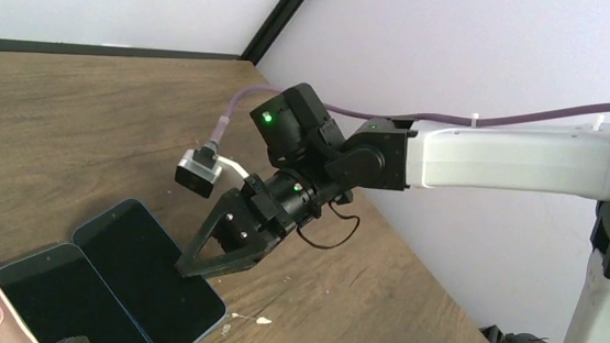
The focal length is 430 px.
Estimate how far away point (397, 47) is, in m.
0.783
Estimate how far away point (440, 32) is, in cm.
74.3
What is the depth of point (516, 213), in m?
0.750
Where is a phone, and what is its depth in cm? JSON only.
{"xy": [175, 308], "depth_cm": 40.1}
